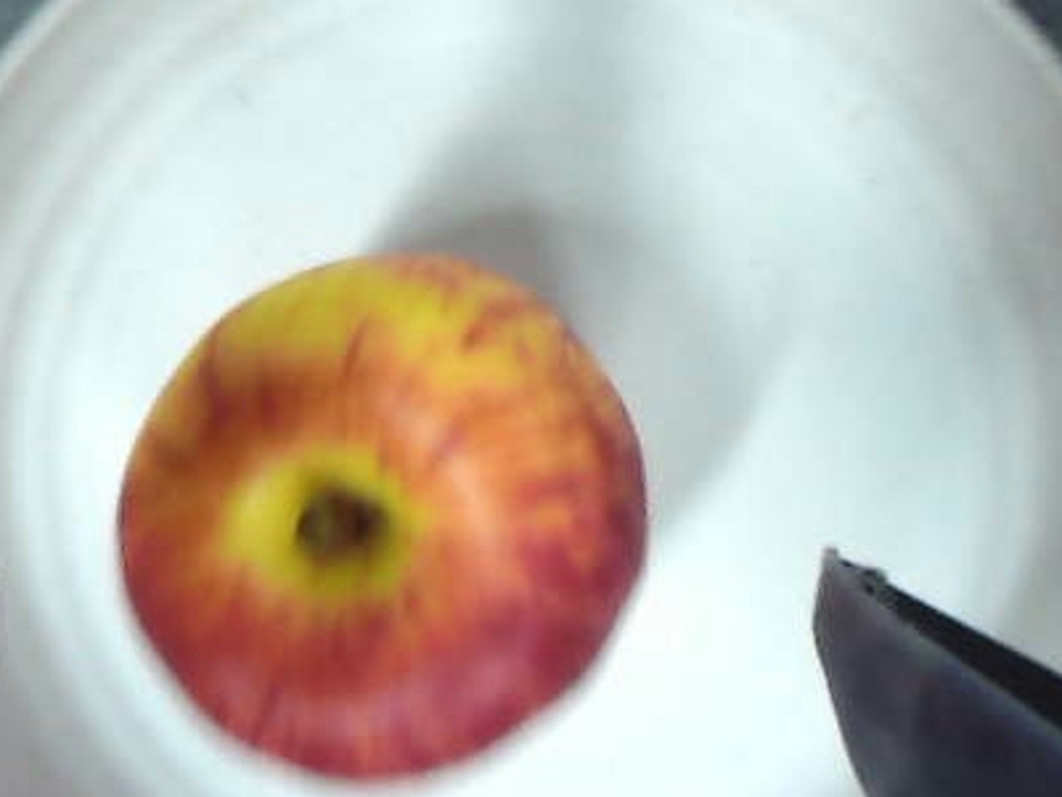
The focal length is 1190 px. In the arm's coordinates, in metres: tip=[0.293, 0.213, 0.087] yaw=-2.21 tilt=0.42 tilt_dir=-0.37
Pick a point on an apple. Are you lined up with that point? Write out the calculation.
Apple: pixel (385, 512)
Going straight down, the gripper lands at: (435, 574)
Error right in the image ~ -0.006 m
Error up in the image ~ 0.007 m
Image right, in the arm's axes = (cos(yaw), sin(yaw)) = (cos(-2.21), sin(-2.21)) = (-0.597, -0.803)
Image up, in the arm's axes = (-sin(yaw), cos(yaw)) = (0.803, -0.597)
Move = error right * image right + error up * image up = -0.006 * (-0.597, -0.803) + 0.007 * (0.803, -0.597) = (0.009, 0.001) m
Target = tip + move = (0.293, 0.213) + (0.009, 0.001) = (0.302, 0.214) m
Length of the move = sqrt(0.009**2 + 0.001**2) = 0.009 m
Lined up (within 0.02 m)? 0.009 < 0.02, so yes
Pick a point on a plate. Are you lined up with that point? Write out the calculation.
Plate: pixel (618, 56)
Going straight down, the gripper lands at: (435, 574)
Error right in the image ~ 0.024 m
Error up in the image ~ 0.077 m
Image right, in the arm's axes = (cos(yaw), sin(yaw)) = (cos(-2.21), sin(-2.21)) = (-0.597, -0.803)
Image up, in the arm's axes = (-sin(yaw), cos(yaw)) = (0.803, -0.597)
Move = error right * image right + error up * image up = 0.024 * (-0.597, -0.803) + 0.077 * (0.803, -0.597) = (0.048, -0.065) m
Target = tip + move = (0.293, 0.213) + (0.048, -0.065) = (0.341, 0.148) m
Length of the move = sqrt(0.048**2 + (-0.065)**2) = 0.081 m
Lined up (within 0.02 m)? 0.081 >= 0.02, so no
